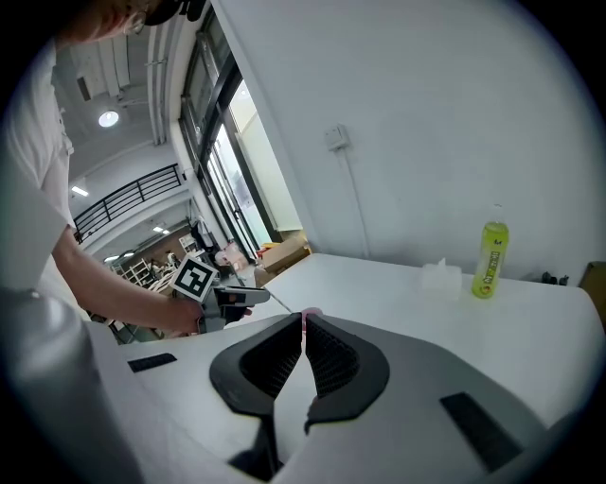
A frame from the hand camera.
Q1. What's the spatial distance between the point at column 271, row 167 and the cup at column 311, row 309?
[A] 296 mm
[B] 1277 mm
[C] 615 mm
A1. [B]

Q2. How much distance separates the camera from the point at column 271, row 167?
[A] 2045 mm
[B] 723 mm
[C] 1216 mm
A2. [C]

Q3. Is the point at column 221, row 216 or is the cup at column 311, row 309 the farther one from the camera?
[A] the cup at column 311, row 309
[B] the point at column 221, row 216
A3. [B]

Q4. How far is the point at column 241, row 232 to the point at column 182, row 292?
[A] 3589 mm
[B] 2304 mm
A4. [B]

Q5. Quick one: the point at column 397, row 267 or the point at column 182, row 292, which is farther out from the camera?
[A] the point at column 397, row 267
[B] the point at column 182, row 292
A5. [A]

